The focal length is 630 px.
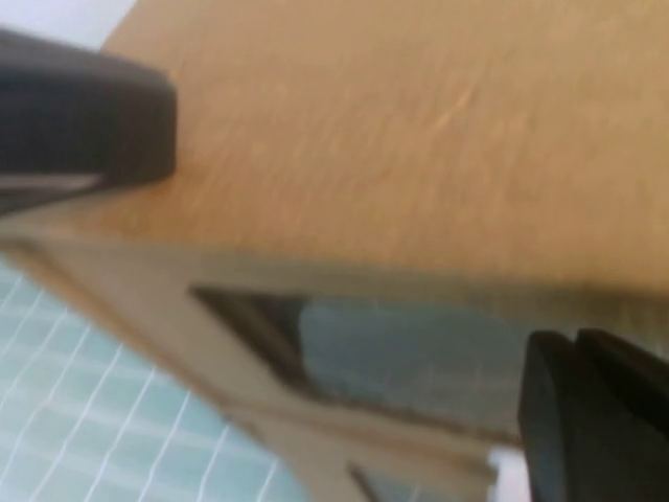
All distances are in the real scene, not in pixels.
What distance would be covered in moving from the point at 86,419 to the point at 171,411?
8.0 cm

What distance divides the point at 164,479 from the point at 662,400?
40.8cm

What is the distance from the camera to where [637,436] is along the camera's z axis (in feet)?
0.25

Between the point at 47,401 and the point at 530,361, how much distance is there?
19.87 inches

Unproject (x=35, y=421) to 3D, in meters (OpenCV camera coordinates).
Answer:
(-0.238, 0.134, 0.522)

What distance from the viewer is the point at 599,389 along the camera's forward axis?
3.54 inches

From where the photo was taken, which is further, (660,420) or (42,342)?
(42,342)

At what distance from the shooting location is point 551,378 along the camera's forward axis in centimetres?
9.7

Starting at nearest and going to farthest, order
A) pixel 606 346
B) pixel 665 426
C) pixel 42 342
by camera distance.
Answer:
1. pixel 665 426
2. pixel 606 346
3. pixel 42 342

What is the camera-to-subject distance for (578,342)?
108mm

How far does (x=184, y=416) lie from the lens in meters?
0.47

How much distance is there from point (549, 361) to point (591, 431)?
23mm

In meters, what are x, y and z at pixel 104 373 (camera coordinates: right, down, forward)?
(-0.182, 0.095, 0.522)

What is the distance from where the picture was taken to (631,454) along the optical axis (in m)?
0.07

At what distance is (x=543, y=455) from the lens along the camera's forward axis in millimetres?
102

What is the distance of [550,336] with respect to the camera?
110mm

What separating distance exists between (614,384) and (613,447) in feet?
0.07

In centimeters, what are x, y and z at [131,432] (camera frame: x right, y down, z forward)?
(-14.5, 13.0, 47.4)

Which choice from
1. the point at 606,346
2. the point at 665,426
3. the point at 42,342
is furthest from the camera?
the point at 42,342

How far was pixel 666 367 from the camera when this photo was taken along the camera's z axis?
9.7 cm

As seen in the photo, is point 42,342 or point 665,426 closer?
point 665,426

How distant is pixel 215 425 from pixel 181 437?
0.03 m
